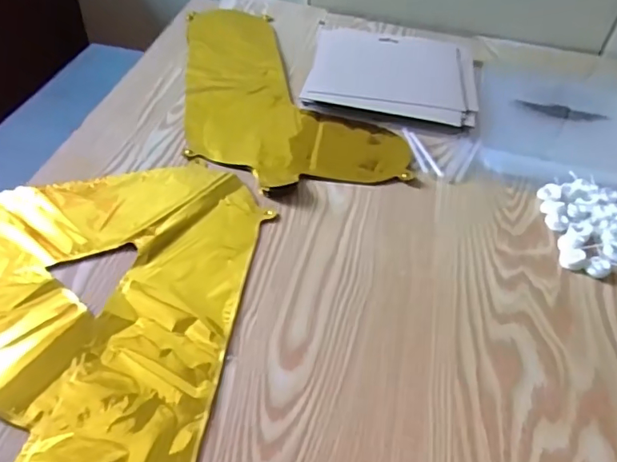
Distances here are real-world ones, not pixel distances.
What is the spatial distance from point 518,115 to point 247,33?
40.3cm

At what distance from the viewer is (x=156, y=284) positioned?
42.2 centimetres

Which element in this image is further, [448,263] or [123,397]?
[448,263]

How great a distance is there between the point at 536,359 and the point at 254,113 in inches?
16.00

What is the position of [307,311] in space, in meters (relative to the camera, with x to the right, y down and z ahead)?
(-0.001, 0.066, 0.420)

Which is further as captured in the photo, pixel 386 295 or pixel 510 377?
pixel 386 295

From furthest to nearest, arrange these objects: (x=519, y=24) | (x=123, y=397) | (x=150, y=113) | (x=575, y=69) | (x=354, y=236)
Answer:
1. (x=519, y=24)
2. (x=575, y=69)
3. (x=150, y=113)
4. (x=354, y=236)
5. (x=123, y=397)

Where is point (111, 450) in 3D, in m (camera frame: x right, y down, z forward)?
(-0.129, 0.144, 0.329)

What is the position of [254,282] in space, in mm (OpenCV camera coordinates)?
(-47, 44, 436)

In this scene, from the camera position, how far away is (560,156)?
0.611 meters

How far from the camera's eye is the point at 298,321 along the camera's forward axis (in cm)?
41.2

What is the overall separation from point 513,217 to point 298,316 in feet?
0.843

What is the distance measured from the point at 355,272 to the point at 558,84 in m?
0.458

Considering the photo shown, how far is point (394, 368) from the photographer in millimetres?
389

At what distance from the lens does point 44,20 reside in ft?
3.893

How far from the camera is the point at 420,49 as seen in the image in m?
0.735

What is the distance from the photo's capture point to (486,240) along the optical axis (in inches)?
19.55

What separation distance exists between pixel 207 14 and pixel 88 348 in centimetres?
58.7

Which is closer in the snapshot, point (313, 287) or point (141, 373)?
point (141, 373)

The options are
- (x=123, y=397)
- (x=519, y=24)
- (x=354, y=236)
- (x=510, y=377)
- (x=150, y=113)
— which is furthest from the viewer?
(x=519, y=24)

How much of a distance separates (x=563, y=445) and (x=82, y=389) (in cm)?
33.9

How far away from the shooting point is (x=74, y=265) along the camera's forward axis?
17.35 inches

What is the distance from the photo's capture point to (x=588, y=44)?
83.2cm
